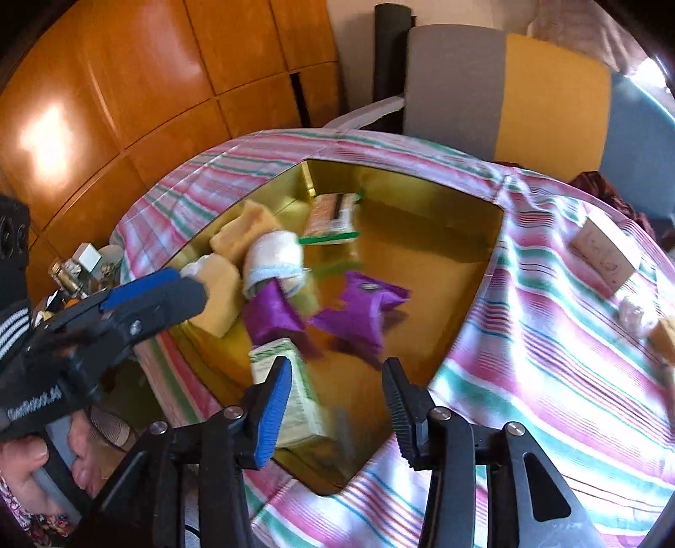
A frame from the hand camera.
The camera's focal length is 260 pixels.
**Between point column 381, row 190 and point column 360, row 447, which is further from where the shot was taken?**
Point column 381, row 190 is further away.

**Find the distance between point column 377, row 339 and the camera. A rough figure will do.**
It's roughly 7 in from the lens.

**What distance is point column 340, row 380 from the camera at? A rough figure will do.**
About 8 in.

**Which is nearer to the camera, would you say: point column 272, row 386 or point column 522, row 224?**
Point column 272, row 386 is nearer.

